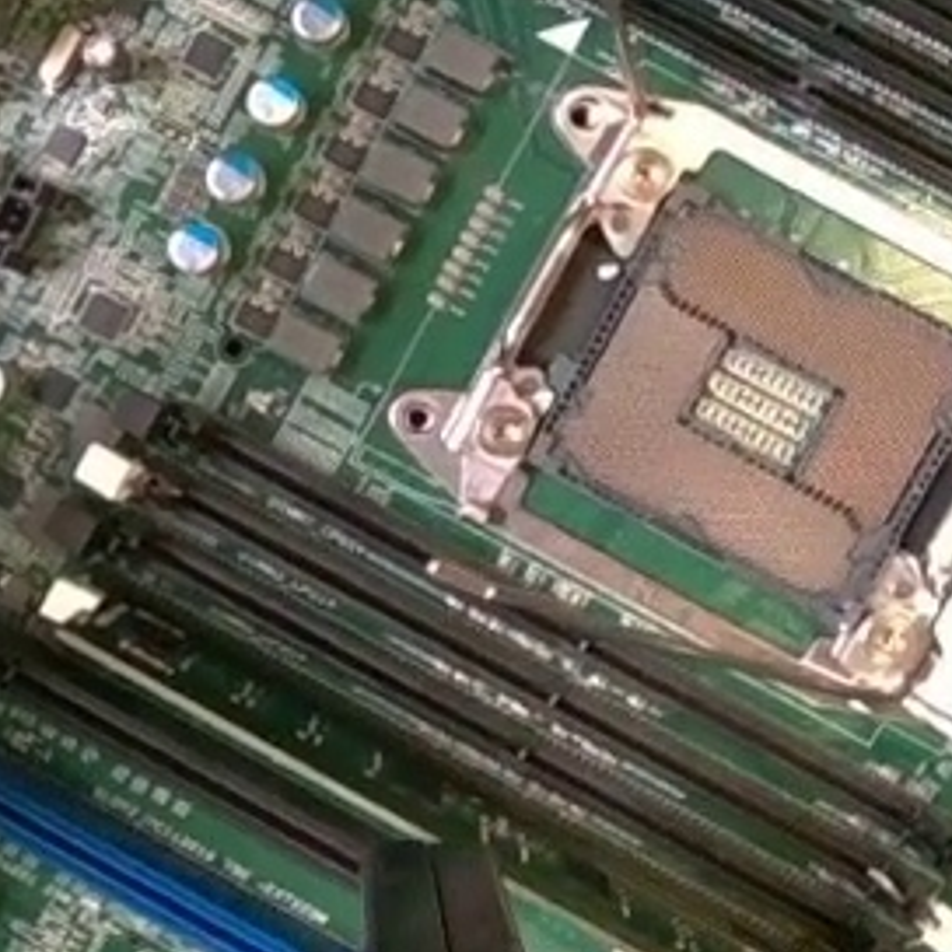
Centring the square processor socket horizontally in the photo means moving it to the left.
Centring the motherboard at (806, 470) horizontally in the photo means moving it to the left.
